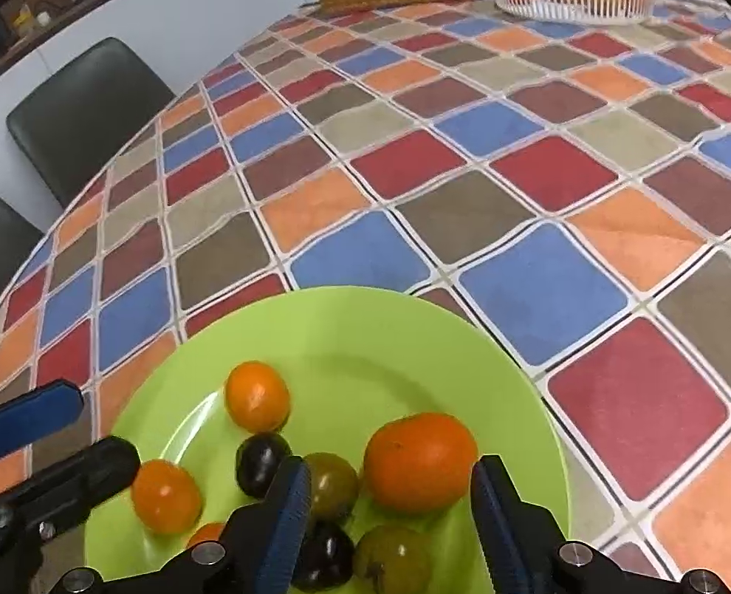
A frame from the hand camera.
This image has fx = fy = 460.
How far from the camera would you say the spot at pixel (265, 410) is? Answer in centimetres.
19.0 centimetres.
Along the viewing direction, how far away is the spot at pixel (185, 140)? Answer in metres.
Around 0.481 metres.
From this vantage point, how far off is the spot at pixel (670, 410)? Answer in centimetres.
The camera is 16.2 centimetres from the spot at pixel (670, 410).
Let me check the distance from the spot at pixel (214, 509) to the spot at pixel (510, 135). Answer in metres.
Around 0.312 metres.
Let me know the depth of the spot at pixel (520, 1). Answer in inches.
The depth is 20.7 inches.
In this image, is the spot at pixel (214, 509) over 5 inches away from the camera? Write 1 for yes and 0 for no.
1
